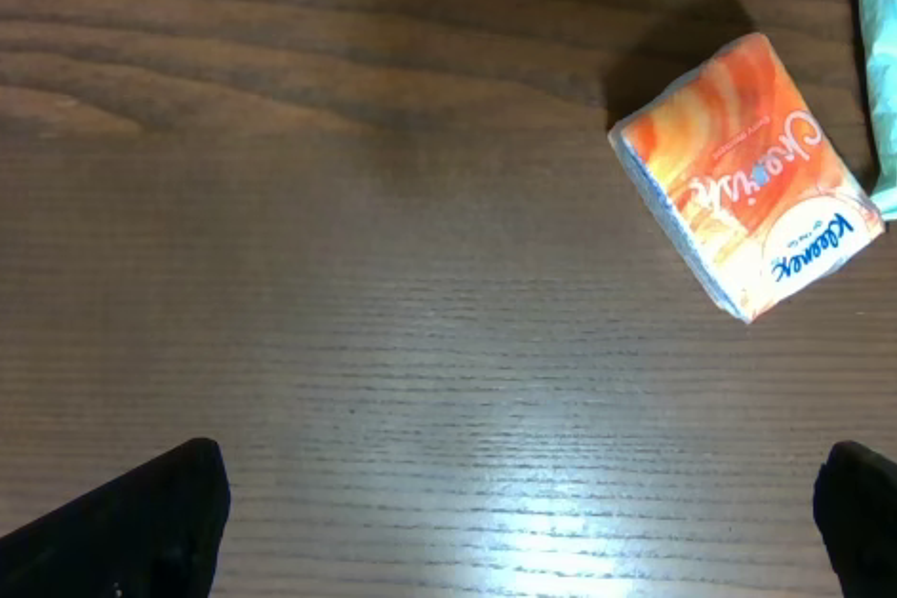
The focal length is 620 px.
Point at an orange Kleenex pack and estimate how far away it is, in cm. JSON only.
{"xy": [764, 210], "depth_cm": 18.1}
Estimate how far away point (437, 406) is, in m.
0.220
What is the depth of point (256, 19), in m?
0.200
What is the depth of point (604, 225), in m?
0.212
